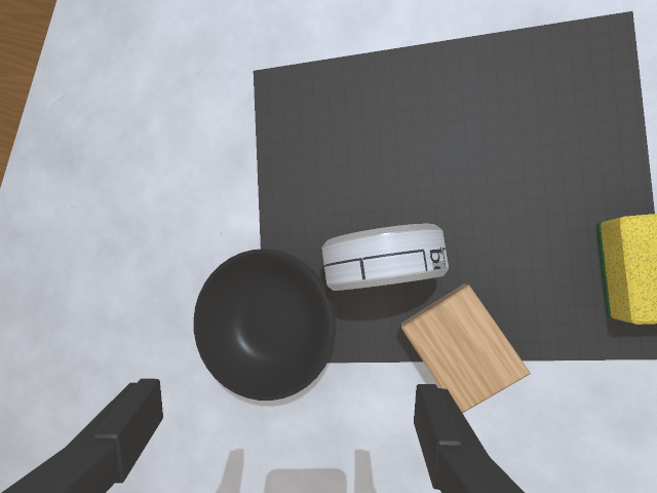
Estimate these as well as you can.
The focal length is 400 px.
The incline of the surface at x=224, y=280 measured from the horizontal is 56 degrees.
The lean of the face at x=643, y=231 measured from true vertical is 90 degrees.
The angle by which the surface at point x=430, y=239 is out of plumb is 40 degrees.
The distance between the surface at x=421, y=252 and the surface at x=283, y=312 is 14cm.
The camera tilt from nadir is 12 degrees.
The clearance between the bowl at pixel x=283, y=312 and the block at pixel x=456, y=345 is 5cm.
